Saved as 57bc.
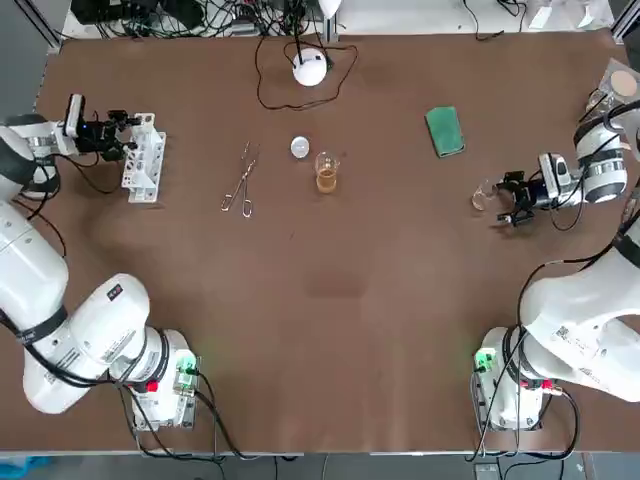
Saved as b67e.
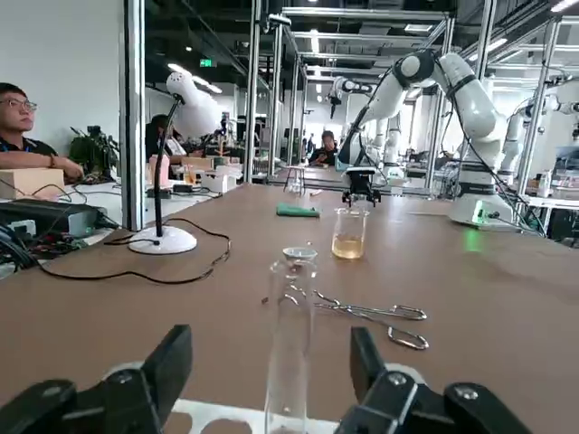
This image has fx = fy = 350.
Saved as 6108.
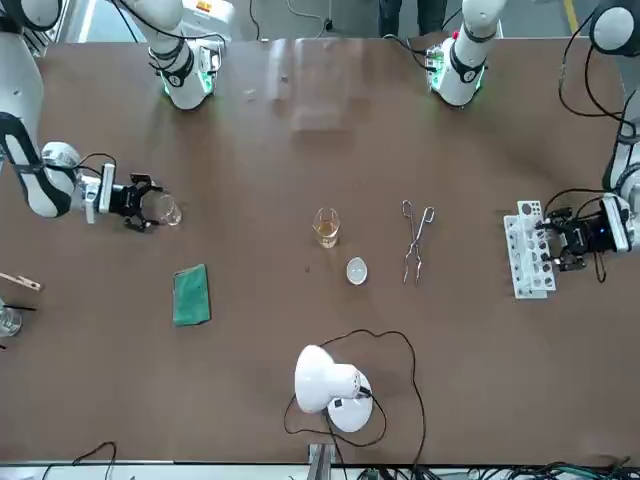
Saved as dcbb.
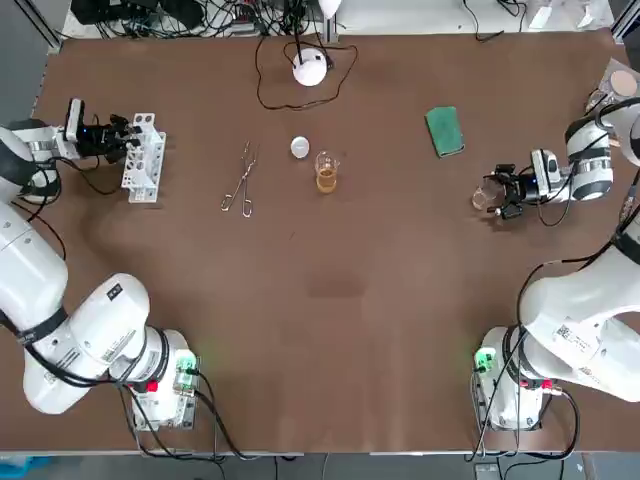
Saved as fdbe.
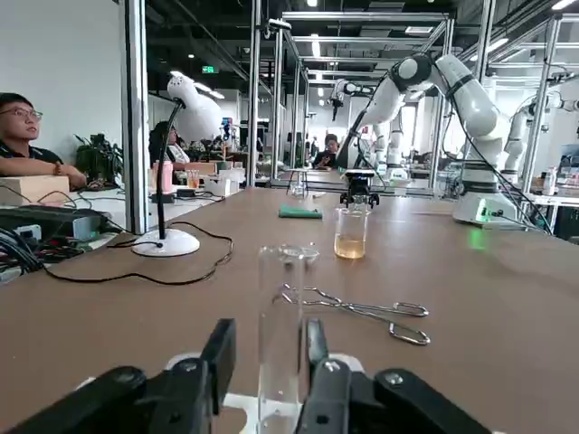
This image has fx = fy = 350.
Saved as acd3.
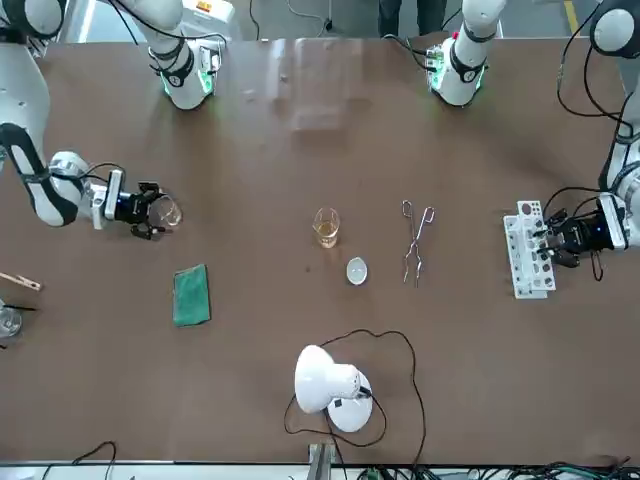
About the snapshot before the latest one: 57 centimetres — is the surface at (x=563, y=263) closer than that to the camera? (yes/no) No.
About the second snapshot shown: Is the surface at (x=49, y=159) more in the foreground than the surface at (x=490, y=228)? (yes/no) No.
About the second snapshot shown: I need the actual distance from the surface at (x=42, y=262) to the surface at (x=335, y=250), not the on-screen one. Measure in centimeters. 55.6 centimetres.
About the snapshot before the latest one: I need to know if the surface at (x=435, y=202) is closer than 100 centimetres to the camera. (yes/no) No.
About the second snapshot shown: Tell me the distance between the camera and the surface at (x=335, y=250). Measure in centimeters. 77.1 centimetres.
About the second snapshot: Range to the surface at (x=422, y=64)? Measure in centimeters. 114.6 centimetres.
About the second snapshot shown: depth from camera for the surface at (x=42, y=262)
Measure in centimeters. 61.2 centimetres.
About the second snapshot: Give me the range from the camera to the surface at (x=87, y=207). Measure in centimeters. 83.1 centimetres.
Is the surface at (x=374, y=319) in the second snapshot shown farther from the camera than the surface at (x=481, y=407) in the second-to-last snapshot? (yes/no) Yes.
